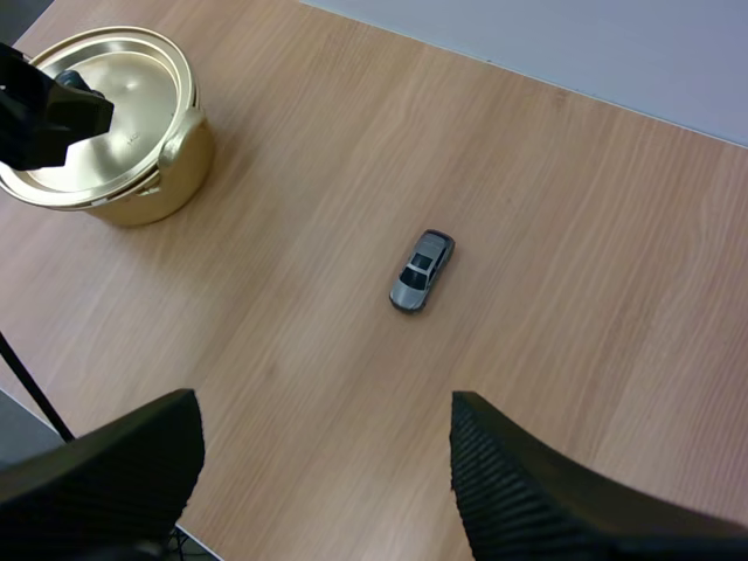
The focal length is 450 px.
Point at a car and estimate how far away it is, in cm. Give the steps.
Location: (435, 246)
Edges: (400, 310), (442, 233)
Span in the image = √((442 - 400)² + (310 - 233)²) = 88 px
Physical span ≈ 6.5 cm
Distance from the camera = focal length × physical span / span in the image = 450 × 6.5 / 88 = 33.2 cm
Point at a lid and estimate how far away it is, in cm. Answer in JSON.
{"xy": [133, 64], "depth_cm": 36.6}
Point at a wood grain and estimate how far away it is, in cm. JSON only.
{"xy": [588, 304], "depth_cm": 32.5}
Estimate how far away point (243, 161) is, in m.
0.403
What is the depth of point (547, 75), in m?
0.388
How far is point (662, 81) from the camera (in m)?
0.366
